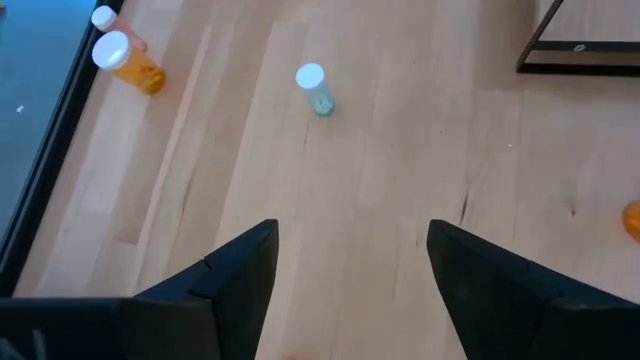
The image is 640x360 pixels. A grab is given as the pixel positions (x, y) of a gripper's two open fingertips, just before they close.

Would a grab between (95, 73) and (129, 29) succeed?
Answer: No

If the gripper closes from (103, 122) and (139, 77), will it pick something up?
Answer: No

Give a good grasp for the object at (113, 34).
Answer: [[112, 86], [148, 42]]

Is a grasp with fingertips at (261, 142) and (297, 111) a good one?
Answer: No

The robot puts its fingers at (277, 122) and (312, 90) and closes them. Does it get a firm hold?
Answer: No

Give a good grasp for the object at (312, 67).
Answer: [[296, 102], [338, 82]]

